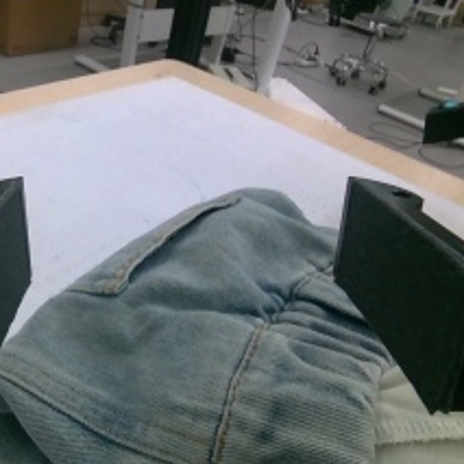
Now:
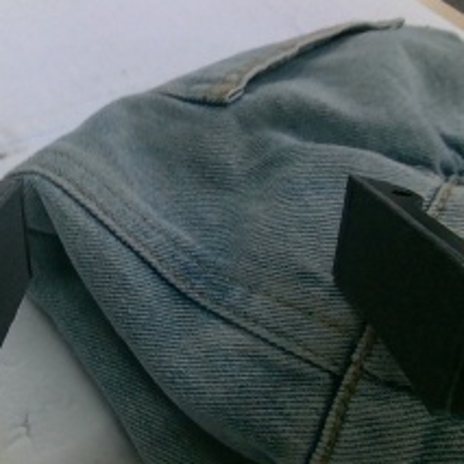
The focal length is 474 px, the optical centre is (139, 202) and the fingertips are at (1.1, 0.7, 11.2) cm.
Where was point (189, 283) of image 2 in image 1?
[108, 428]
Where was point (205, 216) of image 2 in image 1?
[115, 375]
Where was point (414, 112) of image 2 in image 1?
[242, 275]
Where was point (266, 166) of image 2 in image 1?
[149, 331]
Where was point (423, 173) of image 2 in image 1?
[248, 320]
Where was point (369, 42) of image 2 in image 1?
[212, 224]
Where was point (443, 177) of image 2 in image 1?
[265, 317]
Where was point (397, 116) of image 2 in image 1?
[228, 283]
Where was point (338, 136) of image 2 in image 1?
[194, 302]
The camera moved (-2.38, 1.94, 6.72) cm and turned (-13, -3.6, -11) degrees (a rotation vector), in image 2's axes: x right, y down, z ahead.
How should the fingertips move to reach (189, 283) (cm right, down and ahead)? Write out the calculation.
Same point in image 1: (108, 428)
Lens distortion: small
With the camera's turn undone = (108, 428) rotated by (13, 3.6, 11) degrees = (110, 301)
Parallax in x = 110 - 189 = -79 px
Pixels from centre = 110 - 139 = -29 px
Depth = (focal length · move right - pixels from centre · move ahead) / parallax = (474 · (-2.38) - (-29) · 6.72) / (-79) = (-1128.12 - (-194.88)) / (-79) = -933.24 / (-79) = 11.8 cm
Right of the camera = (x - centre x) · depth / focal length = (189 - 139) · 11.8 / 474 = 1.2 cm
Down from the camera = (y - centre y) · depth / focal length = (283 - 202) · 11.8 / 474 = 2.0 cm
From the fingertips = (right, down, depth) - fingertips = (1.2, 2.0, 11.8) - (1.1, 0.7, 11.2) = (0.1, 1.3, 0.6) cm
Between the fingers? maybe
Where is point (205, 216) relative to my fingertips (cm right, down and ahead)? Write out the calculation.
Same point in image 1: (115, 375)
Lens distortion: small
With the camera's turn undone = (115, 375) rotated by (13, 3.6, 11) degrees = (124, 256)
Parallax in x = 124 - 205 = -81 px
Pixels from centre = 124 - 139 = -15 px
Depth = (focal length · move right - pixels from centre · move ahead) / parallax = (474 · (-2.38) - (-15) · 6.72) / (-81) = (-1128.12 - (-100.8)) / (-81) = -1027.32 / (-81) = 12.7 cm
Right of the camera = (x - centre x) · depth / focal length = (205 - 139) · 12.7 / 474 = 1.8 cm
Down from the camera = (y - centre y) · depth / focal length = (216 - 202) · 12.7 / 474 = 0.4 cm
From the fingertips = (right, down, depth) - fingertips = (1.8, 0.4, 12.7) - (1.1, 0.7, 11.2) = (0.7, -0.3, 1.5) cm
Between the fingers? maybe
